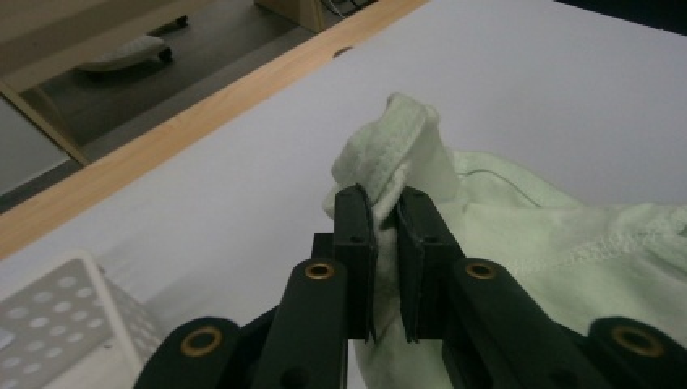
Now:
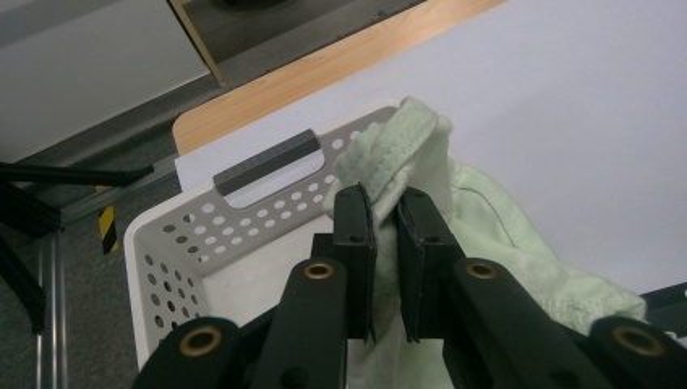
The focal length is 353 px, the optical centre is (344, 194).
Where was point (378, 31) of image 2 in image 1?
[171, 127]
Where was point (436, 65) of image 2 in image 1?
[212, 165]
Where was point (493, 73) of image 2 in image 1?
[266, 167]
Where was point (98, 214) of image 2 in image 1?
out of view
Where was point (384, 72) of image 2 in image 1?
[159, 179]
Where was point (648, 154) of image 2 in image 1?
hidden
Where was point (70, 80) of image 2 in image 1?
out of view
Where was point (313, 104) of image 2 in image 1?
[75, 229]
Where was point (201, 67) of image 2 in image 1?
[58, 154]
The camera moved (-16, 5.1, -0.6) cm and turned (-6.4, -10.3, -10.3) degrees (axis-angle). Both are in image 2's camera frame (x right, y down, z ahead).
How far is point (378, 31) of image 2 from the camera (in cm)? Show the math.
Match in image 1: (171, 127)
Lens distortion: small
Without the rotation = (171, 127) rotated by (6.4, 10.3, 10.3) degrees = (257, 67)
Shift in x = 257 - 378 = -121 px
Pixels from centre = 257 - 344 = -87 px
Depth = (focal length * move right - pixels from centre * move ahead) / shift = (353 * (-16) - (-87) * (-0.6)) / (-121) = (-5648 - 52.2) / (-121) = -5700.2 / (-121) = 47.1 cm
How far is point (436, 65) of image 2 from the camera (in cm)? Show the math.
Match in image 1: (212, 165)
Lens distortion: small
Without the rotation = (212, 165) rotated by (6.4, 10.3, 10.3) degrees = (289, 110)
Shift in x = 289 - 436 = -147 px
Pixels from centre = 289 - 344 = -55 px
Depth = (focal length * move right - pixels from centre * move ahead) / shift = (353 * (-16) - (-55) * (-0.6)) / (-147) = (-5648 - 33) / (-147) = -5681 / (-147) = 38.6 cm
